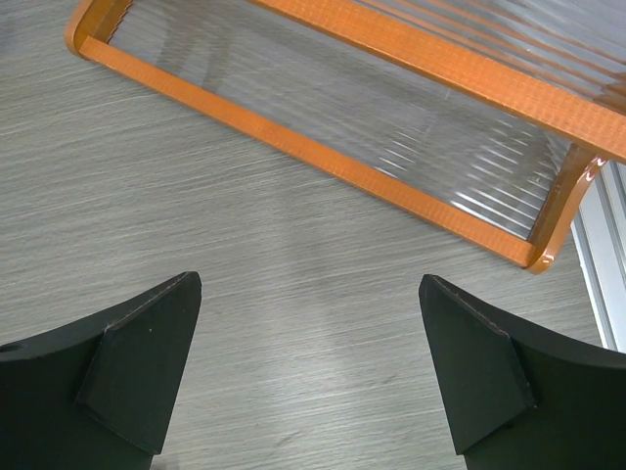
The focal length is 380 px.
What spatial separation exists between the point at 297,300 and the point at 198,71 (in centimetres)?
24.3

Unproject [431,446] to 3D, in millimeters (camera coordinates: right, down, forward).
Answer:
(101, 184, 328)

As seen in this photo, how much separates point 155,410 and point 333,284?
9.86 inches

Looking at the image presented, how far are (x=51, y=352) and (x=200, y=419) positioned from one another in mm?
317

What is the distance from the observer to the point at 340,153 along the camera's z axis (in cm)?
36.4

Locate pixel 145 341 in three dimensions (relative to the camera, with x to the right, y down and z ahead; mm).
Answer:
(-45, 29, 102)

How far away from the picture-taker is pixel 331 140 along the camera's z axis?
0.366 metres

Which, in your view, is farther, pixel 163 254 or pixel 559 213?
pixel 163 254

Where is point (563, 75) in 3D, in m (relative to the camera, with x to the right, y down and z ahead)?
(0.228, -0.145, 0.346)

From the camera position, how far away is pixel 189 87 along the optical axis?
0.359 meters

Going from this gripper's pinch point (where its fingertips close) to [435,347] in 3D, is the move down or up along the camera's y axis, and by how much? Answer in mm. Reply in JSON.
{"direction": "down", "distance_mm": 20}

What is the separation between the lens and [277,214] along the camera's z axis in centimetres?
36.3

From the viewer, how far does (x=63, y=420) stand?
0.228ft

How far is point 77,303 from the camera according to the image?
365mm

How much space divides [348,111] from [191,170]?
164 millimetres

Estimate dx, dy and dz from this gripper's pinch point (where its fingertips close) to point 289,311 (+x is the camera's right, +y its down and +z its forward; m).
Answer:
(-0.021, 0.053, 0.202)

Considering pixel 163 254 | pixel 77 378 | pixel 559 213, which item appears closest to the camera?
pixel 77 378

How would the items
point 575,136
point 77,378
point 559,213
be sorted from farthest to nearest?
point 559,213 > point 575,136 > point 77,378

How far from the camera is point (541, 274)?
340 mm

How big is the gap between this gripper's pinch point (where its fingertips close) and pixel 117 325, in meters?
0.074

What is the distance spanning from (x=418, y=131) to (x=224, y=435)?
331 mm

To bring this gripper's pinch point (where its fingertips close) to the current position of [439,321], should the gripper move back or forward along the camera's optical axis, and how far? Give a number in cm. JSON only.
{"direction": "back", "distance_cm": 2.3}

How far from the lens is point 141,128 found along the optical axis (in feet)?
1.255

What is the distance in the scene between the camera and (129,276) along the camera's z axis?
365 millimetres

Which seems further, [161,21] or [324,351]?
[161,21]

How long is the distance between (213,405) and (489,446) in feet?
1.003

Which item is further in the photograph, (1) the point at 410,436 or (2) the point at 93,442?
(1) the point at 410,436
